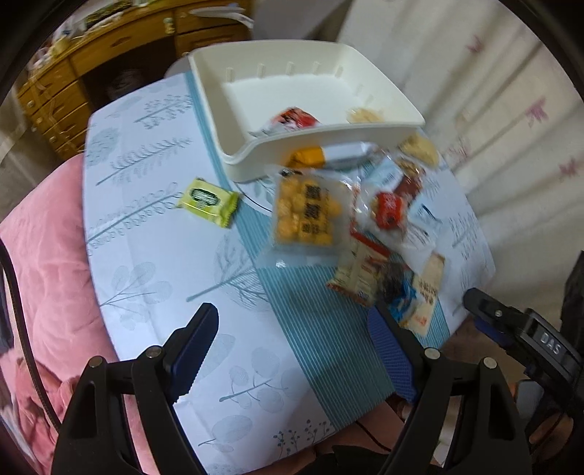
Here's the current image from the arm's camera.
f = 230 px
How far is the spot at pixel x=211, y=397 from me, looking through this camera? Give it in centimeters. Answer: Roughly 20.0 centimeters from the viewpoint.
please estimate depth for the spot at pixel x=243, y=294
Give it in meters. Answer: That's 0.240 meters.
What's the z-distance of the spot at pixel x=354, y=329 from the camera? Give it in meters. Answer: Its depth is about 0.253 meters.
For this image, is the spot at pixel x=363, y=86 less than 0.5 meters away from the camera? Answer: yes
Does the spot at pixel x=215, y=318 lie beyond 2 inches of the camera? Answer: yes
